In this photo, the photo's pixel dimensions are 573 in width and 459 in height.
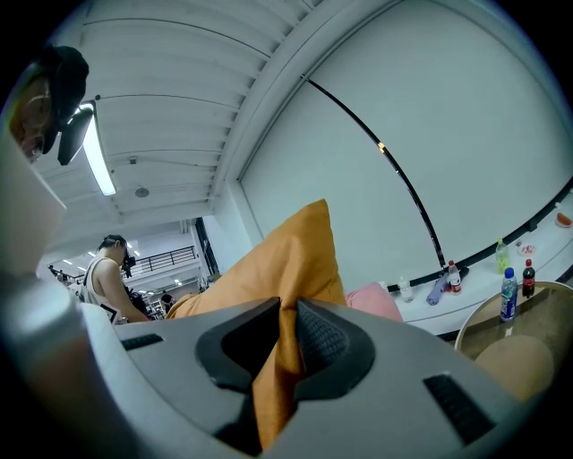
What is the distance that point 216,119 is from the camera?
4.358 ft

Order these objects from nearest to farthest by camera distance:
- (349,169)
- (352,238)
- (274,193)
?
(349,169) < (352,238) < (274,193)

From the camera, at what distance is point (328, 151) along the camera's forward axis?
1.058m

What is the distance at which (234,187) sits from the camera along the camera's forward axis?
2116 mm

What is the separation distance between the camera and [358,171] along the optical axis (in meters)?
0.930

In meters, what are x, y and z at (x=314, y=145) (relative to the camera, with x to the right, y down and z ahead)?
(0.249, -0.809, 1.133)

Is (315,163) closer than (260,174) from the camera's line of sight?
Yes

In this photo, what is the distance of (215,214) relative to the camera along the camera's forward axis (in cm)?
286.7

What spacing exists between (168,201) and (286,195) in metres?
2.440

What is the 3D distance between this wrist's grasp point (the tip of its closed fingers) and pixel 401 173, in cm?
108.9

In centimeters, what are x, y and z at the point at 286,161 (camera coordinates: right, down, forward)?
(-1.3, -78.1, 140.8)

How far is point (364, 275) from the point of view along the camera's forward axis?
1.046 metres

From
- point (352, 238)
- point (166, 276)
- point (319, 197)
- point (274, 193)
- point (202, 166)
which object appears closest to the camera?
point (352, 238)

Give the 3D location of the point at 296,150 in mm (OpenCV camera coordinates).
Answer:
(90, -851, 1282)

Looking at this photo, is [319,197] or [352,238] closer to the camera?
[352,238]

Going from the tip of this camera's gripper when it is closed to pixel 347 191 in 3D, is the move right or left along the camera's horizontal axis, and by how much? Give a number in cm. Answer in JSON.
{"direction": "right", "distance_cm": 49.3}

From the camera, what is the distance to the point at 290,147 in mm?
1329

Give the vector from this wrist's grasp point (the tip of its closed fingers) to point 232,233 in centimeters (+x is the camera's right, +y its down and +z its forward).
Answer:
(-99.0, -2.3, 220.7)

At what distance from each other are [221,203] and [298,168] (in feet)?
5.937

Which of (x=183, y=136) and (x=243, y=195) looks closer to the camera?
(x=183, y=136)

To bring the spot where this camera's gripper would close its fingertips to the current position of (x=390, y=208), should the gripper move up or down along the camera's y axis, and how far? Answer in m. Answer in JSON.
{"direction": "up", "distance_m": 0.221}

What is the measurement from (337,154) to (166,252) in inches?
270.84

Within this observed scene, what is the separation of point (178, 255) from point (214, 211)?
3.937 meters

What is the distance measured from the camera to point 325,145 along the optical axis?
3.478ft

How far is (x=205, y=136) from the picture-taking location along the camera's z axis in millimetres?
1472

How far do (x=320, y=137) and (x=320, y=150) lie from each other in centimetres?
12.0

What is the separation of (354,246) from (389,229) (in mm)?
315
